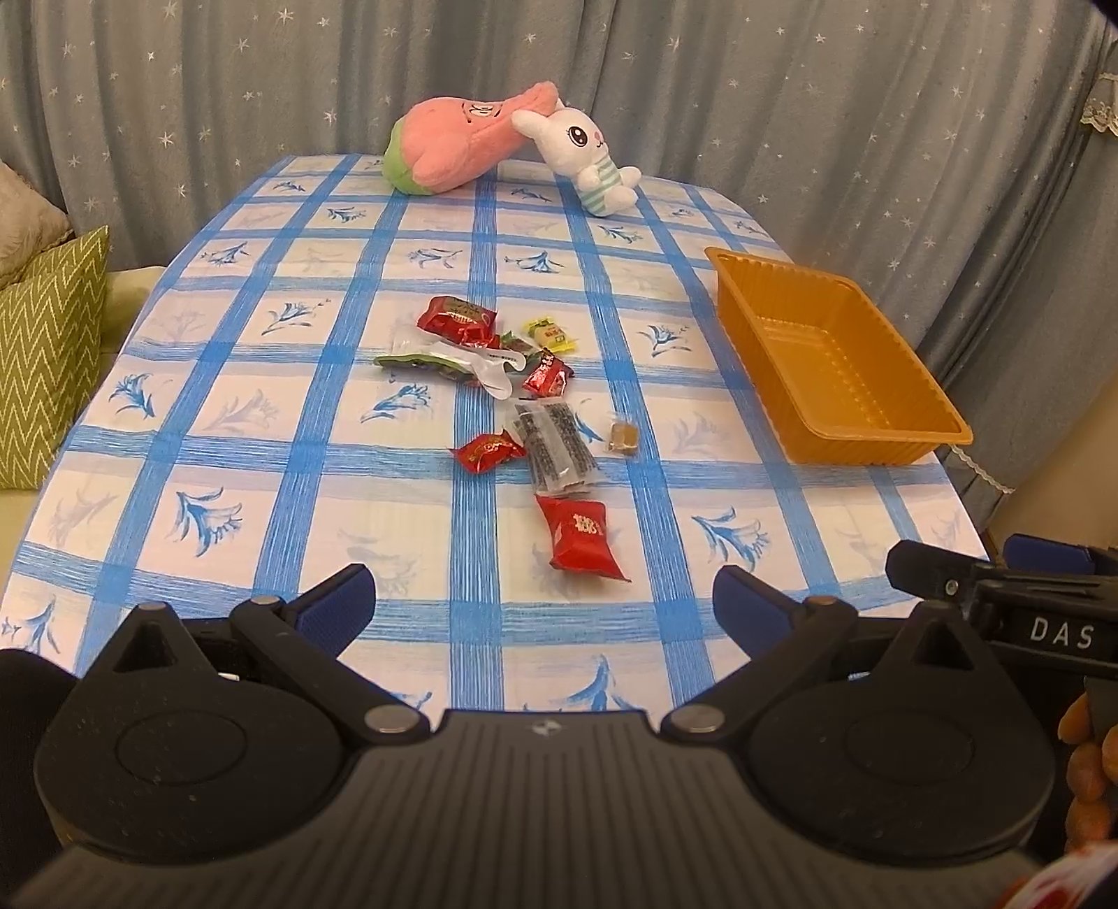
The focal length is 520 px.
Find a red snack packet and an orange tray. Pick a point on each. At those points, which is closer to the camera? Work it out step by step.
Red snack packet: at (490, 449), depth: about 33.6 cm
Orange tray: at (844, 392), depth: about 48.0 cm
Comparison: 33.6 < 48.0
Answer: red snack packet
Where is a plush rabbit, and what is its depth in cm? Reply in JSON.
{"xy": [568, 140], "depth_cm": 56.5}
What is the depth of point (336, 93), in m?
0.684
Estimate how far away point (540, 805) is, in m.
0.046
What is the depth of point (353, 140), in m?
0.762
